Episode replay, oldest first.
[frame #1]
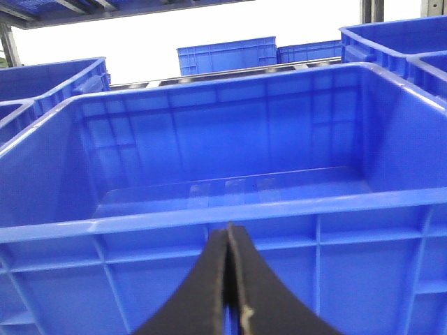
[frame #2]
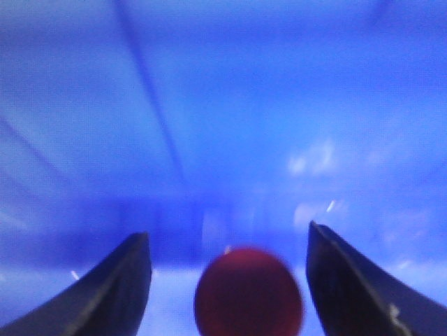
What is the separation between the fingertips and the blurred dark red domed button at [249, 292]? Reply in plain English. Distance from the fingertips to the blurred dark red domed button at [249, 292]: 0.7 in.
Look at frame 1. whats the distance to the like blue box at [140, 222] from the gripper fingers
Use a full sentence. The separation between the fingertips and the like blue box at [140, 222] measures 4.4 in.
